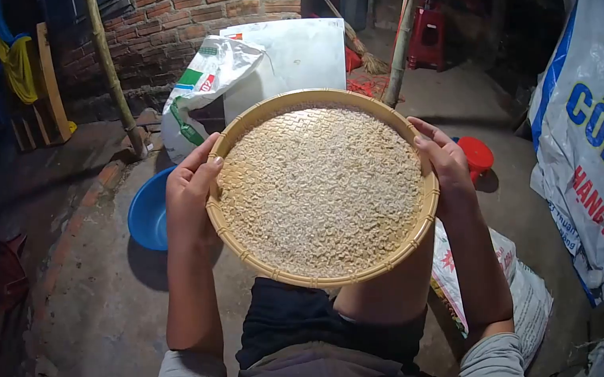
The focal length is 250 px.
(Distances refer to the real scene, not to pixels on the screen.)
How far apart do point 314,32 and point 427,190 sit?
1.052 metres

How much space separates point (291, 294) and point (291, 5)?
118.2 cm

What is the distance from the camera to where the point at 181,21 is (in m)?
0.977

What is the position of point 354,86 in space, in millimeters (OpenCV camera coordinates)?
(346, -655, 1464)

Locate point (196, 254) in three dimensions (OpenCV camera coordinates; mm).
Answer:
(-115, 74, 246)

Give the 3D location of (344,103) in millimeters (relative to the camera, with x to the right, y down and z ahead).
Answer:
(63, -125, 343)

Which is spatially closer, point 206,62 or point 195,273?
point 195,273

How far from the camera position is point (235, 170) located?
0.289 metres

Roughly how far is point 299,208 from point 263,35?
1.073 m

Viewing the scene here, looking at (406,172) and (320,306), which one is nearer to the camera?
(406,172)

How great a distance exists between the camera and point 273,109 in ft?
1.127

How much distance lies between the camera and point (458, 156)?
0.811ft

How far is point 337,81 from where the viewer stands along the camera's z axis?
1057mm

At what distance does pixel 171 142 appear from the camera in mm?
997

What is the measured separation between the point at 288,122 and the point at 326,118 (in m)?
0.053

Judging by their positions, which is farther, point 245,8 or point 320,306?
point 245,8

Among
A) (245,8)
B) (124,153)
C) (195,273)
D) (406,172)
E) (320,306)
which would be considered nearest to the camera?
(195,273)

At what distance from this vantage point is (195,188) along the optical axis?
0.238m

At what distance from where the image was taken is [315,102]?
0.348 metres

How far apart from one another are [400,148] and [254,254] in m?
0.217

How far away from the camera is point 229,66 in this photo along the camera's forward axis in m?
0.891

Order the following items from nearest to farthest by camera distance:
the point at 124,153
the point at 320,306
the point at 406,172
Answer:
1. the point at 406,172
2. the point at 320,306
3. the point at 124,153

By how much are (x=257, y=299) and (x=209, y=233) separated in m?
0.287
